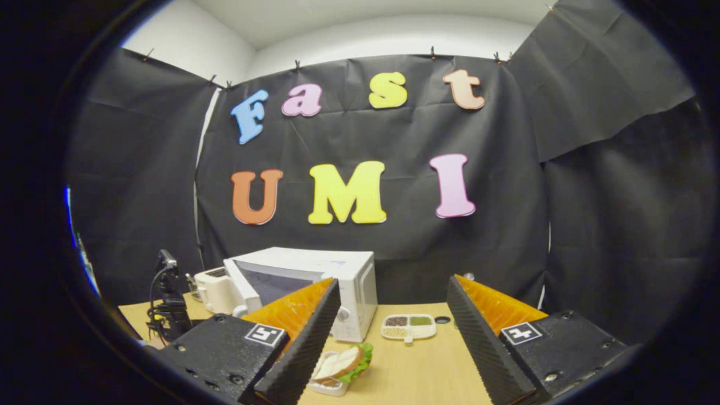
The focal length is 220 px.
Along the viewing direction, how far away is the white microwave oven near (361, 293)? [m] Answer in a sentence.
The camera is separated from the white microwave oven near (361, 293) by 0.535 m.
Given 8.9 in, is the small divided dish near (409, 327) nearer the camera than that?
No
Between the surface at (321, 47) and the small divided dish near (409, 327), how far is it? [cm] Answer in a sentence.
The distance separating the small divided dish near (409, 327) and the surface at (321, 47) is roughly 234.2 cm.
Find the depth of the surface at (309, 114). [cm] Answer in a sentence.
The distance between the lens and the surface at (309, 114) is 102.1 cm.
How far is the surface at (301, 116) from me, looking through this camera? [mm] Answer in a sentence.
From where the picture was taken, the surface at (301, 116) is about 1033 mm away.
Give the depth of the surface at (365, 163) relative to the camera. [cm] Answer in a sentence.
From the lens, the surface at (365, 163) is about 95.3 cm away.
